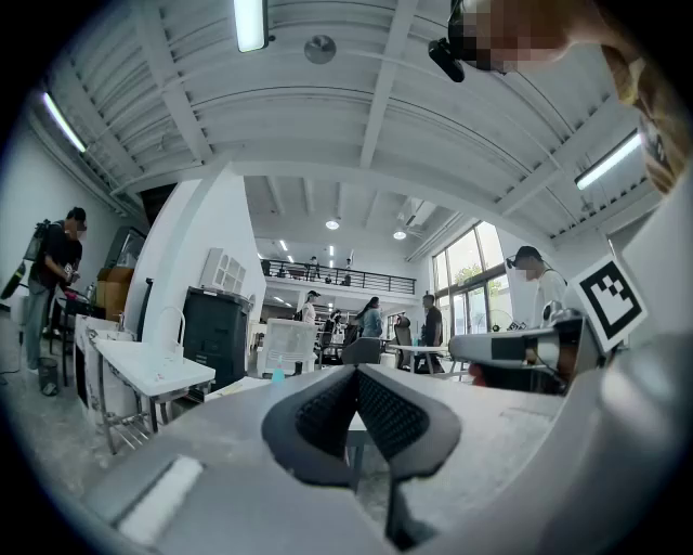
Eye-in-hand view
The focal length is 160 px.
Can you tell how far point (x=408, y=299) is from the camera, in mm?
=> approx. 6511 millimeters
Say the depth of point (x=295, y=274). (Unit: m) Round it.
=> approx. 6.70 meters
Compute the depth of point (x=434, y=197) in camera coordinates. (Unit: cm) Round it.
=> approx. 151 centimeters
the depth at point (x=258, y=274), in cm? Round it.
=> approx. 420 centimeters
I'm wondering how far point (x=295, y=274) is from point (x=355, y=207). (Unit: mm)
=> approx. 3686 millimeters
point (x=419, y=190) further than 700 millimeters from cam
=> yes
